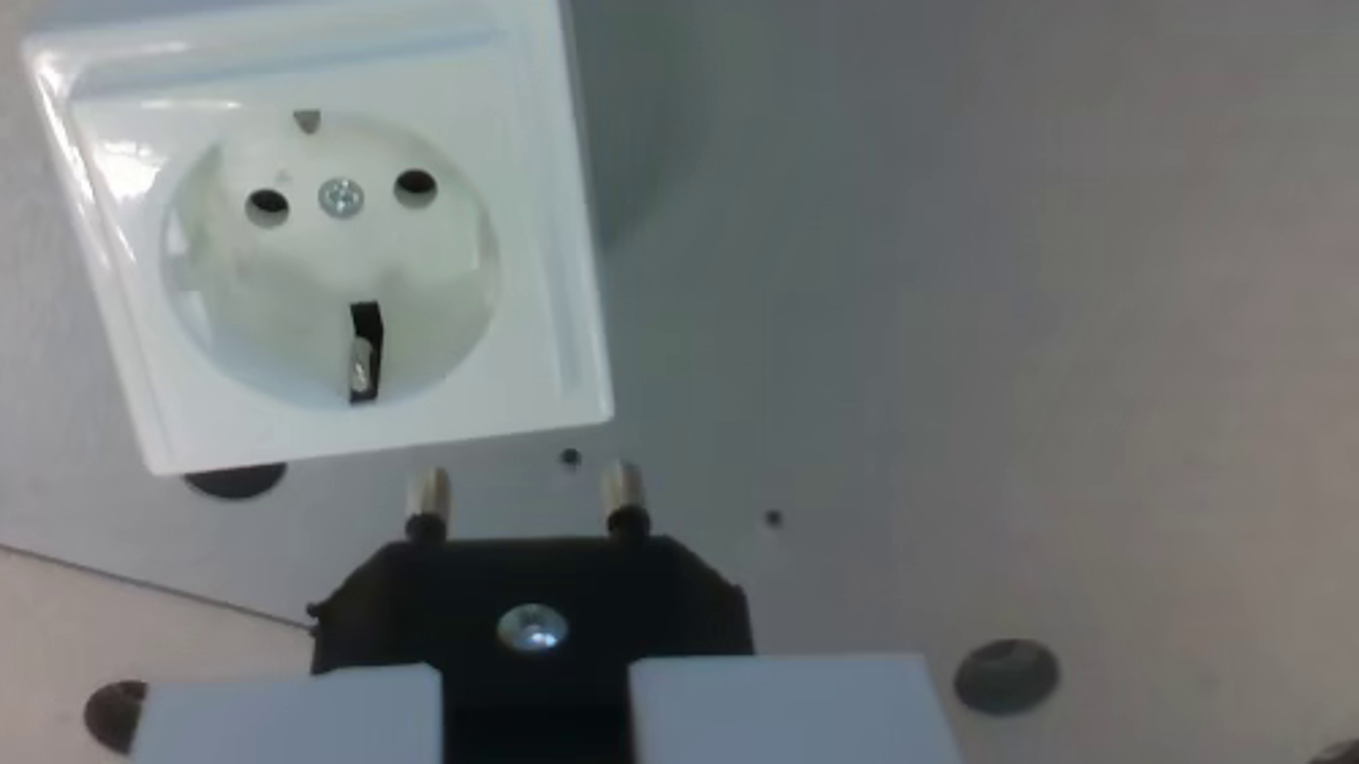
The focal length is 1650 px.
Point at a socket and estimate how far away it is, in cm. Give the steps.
Location: (305, 85)
Endpoints: (65, 200), (580, 134)
Size in the image = √((580 − 65)² + (200 − 134)²) = 519 px
Real size ≈ 6.0 cm
Depth = focal length × real size ÷ size in the image = 1650 × 6.0 ÷ 519 = 19.1 cm
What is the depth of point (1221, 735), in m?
0.29
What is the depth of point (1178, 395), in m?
0.26
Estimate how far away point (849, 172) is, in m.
0.24
